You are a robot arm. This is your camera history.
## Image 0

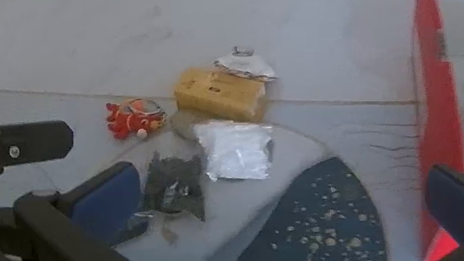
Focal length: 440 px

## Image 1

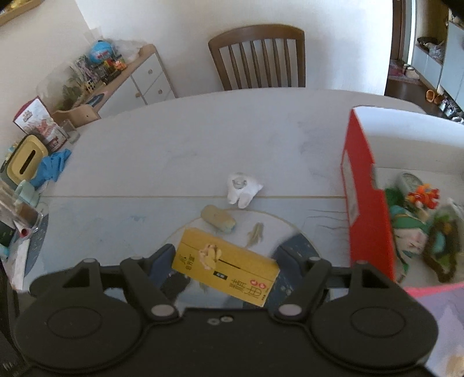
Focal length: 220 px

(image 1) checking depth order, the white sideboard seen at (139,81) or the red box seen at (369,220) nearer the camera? the red box
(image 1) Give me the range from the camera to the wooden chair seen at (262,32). about 76.2 cm
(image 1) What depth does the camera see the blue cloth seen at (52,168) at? about 49.2 cm
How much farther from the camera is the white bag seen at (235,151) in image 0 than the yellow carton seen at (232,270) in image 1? 19.0 cm
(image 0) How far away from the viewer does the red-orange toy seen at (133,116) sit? about 36.4 cm
